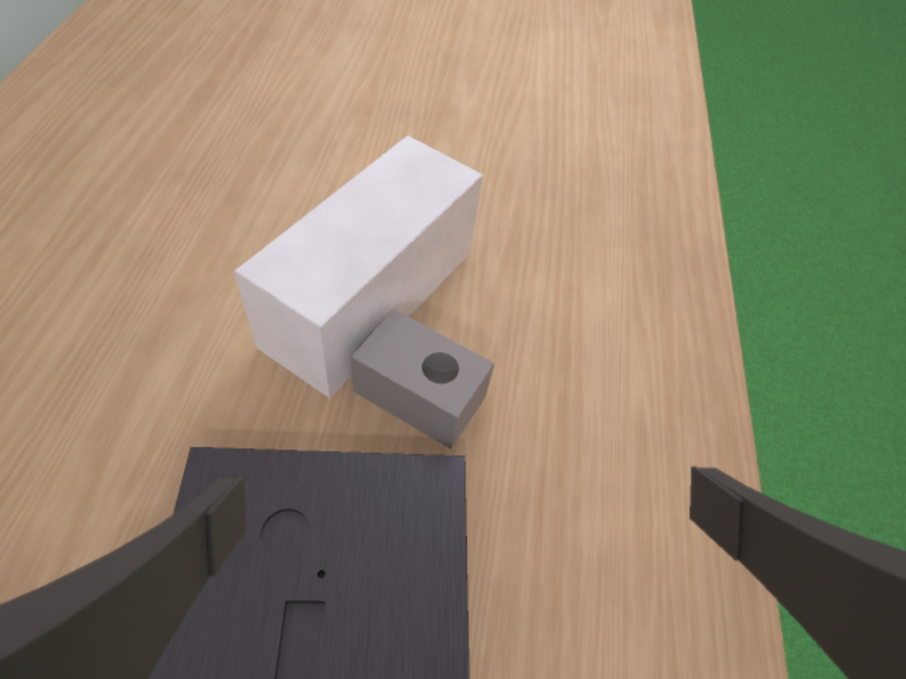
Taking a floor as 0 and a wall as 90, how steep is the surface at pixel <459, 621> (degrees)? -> 0
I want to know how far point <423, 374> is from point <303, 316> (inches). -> 3
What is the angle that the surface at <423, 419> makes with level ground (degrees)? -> 90
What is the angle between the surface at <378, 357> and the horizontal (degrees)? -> 0
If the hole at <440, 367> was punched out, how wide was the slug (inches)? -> 1
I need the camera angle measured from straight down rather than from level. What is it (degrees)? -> 36
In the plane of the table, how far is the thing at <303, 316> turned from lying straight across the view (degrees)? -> 56
